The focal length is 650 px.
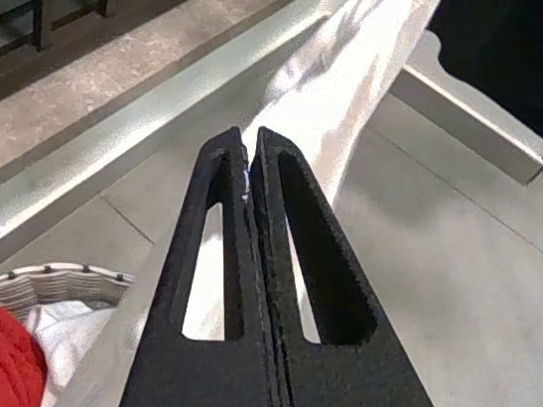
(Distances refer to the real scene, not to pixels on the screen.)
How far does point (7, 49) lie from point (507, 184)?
110.9 cm

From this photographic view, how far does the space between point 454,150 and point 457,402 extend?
1.980 ft

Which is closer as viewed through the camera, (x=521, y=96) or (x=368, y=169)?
(x=521, y=96)

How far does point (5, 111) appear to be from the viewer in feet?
2.769

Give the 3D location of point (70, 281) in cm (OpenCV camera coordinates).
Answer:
(-22.1, 8.5, 68.9)

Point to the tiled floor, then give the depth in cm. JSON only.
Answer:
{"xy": [478, 288], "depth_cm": 129.3}

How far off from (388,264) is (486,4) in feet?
2.087

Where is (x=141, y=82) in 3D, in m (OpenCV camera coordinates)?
(-0.200, -0.185, 0.963)

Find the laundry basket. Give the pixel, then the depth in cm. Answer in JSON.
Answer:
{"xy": [51, 285], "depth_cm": 68.1}

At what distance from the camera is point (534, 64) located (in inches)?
28.87

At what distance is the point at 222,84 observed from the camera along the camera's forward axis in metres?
1.326

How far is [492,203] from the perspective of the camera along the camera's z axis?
1450 millimetres

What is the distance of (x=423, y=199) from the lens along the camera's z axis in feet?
4.582

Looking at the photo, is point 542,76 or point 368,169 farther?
point 368,169

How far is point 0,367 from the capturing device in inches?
22.60

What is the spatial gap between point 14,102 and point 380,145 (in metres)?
0.842

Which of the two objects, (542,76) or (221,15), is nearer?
(542,76)

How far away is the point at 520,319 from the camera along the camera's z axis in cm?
128.1

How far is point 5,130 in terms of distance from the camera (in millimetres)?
829
